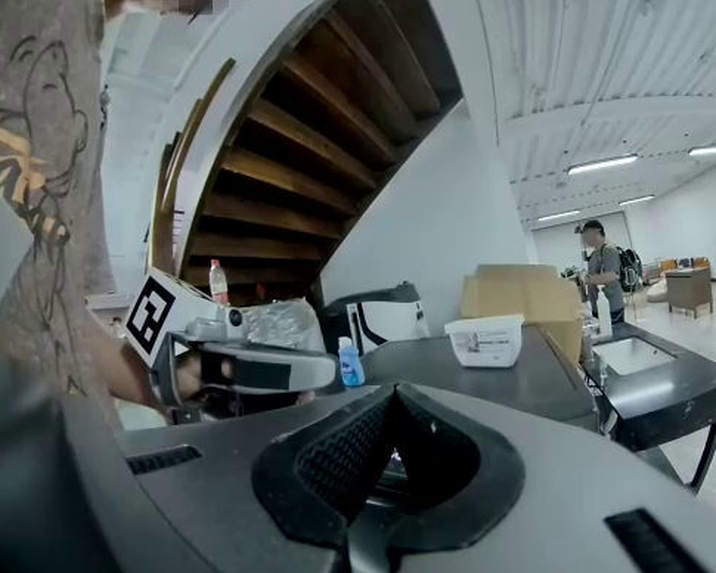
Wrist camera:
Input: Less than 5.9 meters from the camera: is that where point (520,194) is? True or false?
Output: True.
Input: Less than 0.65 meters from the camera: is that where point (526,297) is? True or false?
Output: False.
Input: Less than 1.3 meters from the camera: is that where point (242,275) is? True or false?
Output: False.
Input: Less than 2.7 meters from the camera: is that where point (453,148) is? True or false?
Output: True.
